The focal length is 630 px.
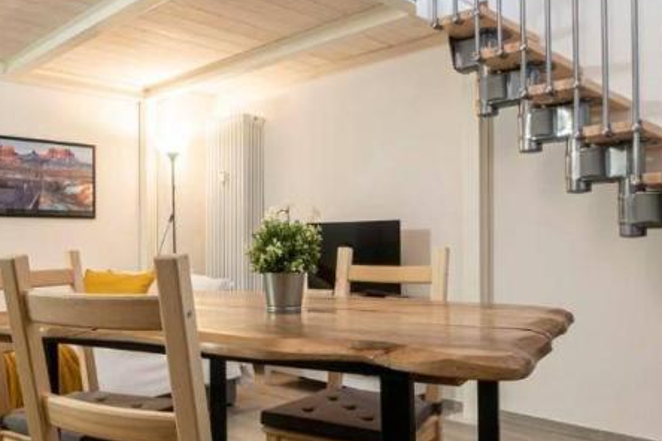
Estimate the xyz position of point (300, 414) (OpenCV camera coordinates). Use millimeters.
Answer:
(-104, 560, 1846)

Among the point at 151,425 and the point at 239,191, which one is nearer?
the point at 151,425

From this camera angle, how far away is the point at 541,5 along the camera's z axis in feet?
11.8

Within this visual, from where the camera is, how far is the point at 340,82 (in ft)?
14.6

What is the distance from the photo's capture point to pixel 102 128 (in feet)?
15.7

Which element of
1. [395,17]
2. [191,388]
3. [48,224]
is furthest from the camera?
[48,224]

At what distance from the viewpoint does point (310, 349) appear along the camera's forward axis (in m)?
1.07

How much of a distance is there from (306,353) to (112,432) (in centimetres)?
36

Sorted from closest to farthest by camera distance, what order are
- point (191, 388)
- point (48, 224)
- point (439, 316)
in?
point (191, 388)
point (439, 316)
point (48, 224)

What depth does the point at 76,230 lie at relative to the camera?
4628 mm

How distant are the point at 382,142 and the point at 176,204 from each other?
6.20 feet

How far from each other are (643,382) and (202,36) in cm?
296

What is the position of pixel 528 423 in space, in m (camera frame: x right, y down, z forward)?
(1.01, 1.08, 3.61)

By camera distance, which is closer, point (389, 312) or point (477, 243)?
point (389, 312)

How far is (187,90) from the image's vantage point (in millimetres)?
4938

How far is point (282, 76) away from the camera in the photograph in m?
4.63

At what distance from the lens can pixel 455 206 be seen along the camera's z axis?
3881mm

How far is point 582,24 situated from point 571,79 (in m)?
0.74

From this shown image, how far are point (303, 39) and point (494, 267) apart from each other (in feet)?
5.71

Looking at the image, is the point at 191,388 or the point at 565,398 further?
the point at 565,398

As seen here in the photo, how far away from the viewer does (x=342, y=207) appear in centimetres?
443

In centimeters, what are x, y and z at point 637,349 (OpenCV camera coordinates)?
(142, 61, 331)

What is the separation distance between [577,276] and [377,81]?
172 centimetres
